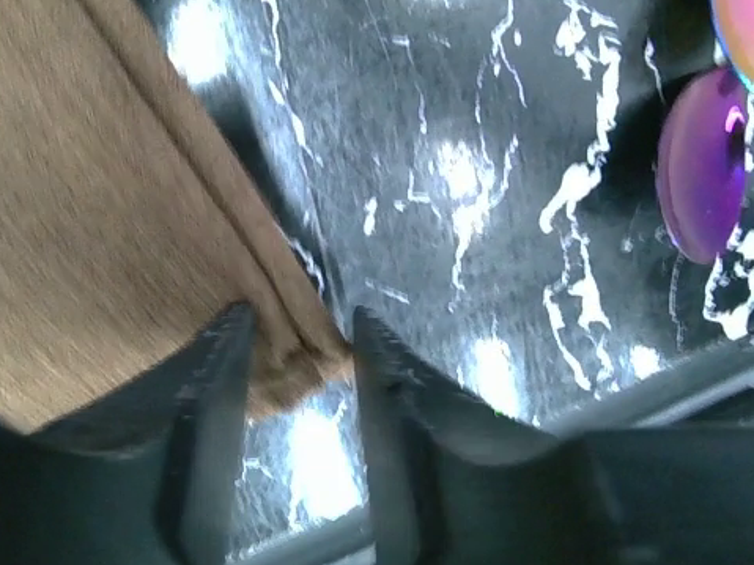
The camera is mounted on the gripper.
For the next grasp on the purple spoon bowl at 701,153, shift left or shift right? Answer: right
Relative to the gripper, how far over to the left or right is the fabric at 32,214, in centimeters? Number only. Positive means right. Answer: -5.7
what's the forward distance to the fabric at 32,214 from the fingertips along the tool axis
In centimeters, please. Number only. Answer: 0.7
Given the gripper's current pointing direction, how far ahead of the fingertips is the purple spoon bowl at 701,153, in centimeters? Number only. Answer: 4.7
